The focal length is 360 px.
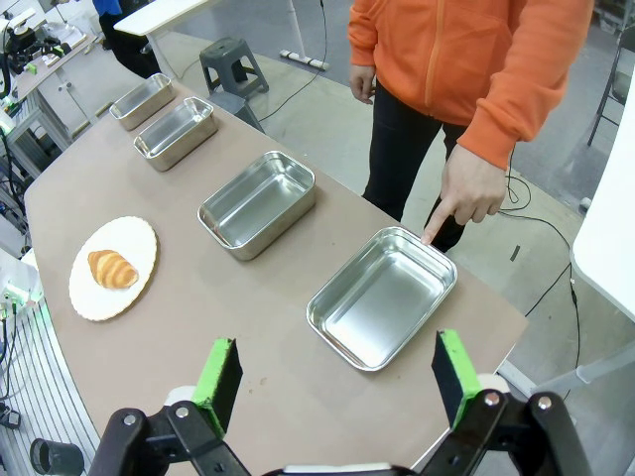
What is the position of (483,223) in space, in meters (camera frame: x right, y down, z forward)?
(0.749, -0.099, 1.502)

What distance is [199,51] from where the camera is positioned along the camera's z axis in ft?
9.606

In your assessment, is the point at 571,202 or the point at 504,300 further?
the point at 571,202

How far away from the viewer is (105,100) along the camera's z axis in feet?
8.899

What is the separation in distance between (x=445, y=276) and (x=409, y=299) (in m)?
0.062

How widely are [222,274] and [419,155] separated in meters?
0.709

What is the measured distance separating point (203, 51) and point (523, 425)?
7.890ft

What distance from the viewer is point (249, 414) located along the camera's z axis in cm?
44.2

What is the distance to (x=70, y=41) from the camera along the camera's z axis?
5.564ft

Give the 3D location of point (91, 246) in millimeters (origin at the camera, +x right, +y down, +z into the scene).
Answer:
(-474, 2, 646)

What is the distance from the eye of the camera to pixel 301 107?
2.148 meters

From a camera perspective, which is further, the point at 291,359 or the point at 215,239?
the point at 215,239

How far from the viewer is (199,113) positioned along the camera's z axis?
2.552ft

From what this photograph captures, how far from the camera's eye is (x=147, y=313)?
0.551 metres

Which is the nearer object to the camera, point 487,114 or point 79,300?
point 487,114

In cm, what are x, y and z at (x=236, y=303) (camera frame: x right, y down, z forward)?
(-12.4, 8.9, 53.2)

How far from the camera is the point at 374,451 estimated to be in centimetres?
39.0

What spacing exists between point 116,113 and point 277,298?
765 millimetres

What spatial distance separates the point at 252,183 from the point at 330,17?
2932 mm

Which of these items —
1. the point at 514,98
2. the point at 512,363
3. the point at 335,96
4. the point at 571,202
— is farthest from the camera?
the point at 335,96

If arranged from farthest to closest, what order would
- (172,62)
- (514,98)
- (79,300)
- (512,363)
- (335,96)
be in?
(172,62) → (335,96) → (512,363) → (79,300) → (514,98)

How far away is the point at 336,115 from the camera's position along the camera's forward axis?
6.711 feet

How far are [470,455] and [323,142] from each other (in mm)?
1974
